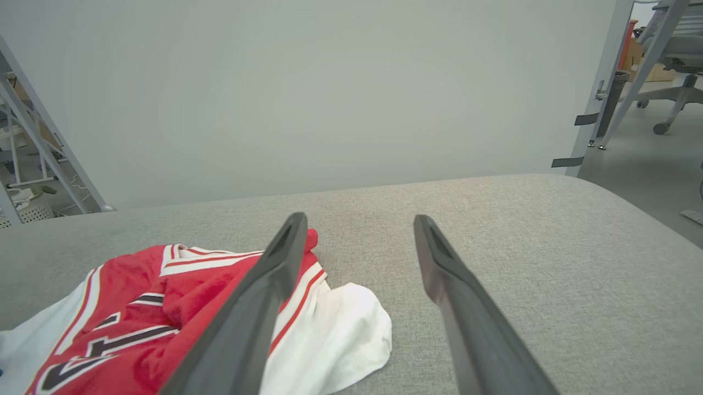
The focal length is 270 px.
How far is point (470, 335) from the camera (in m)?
0.062
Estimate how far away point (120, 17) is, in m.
0.480
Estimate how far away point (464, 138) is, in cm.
55.4
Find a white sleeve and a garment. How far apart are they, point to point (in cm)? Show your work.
White sleeve: at (333, 349), depth ≈ 16.8 cm
Garment: at (106, 343), depth ≈ 16.7 cm
Difference across the image ≈ 14.7 cm
Depth difference = 16.8 - 16.7 = 0.1 cm
Total distance = √(difference across the image² + depth difference²) = √(14.7² + 0.1²) = 14.7 cm
